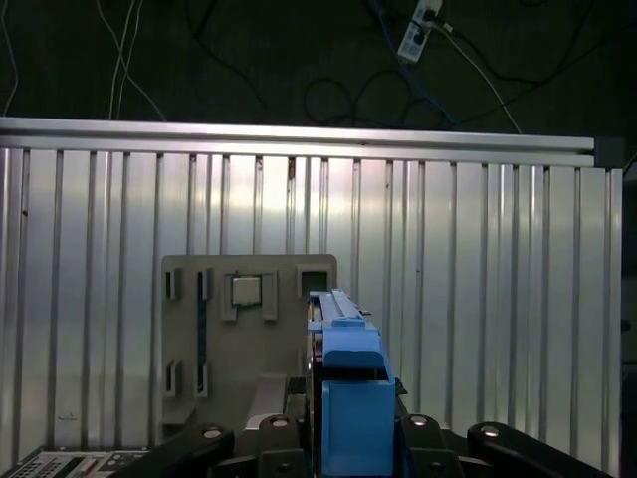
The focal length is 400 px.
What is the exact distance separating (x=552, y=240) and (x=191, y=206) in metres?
0.451

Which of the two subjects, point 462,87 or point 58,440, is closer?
point 58,440

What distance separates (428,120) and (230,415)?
3.860 feet

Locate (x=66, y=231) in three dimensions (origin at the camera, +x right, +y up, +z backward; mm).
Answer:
(-301, 14, -471)

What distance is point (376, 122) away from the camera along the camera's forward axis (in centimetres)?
132.9

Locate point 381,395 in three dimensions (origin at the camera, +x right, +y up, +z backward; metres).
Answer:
(0.019, -0.043, -0.111)

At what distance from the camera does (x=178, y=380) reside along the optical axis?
1.488 feet

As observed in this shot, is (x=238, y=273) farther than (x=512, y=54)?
No

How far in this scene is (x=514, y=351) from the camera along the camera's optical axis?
1.604 ft

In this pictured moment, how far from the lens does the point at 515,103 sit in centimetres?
136.1

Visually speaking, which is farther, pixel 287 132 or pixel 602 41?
pixel 602 41

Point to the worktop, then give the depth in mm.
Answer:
(478, 300), 486 mm

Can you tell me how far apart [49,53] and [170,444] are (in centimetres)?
162.8

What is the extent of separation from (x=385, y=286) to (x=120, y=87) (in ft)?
4.074

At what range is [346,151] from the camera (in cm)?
48.4

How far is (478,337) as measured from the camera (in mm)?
485

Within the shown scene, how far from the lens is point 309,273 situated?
1.481ft

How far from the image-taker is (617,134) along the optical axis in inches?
54.13
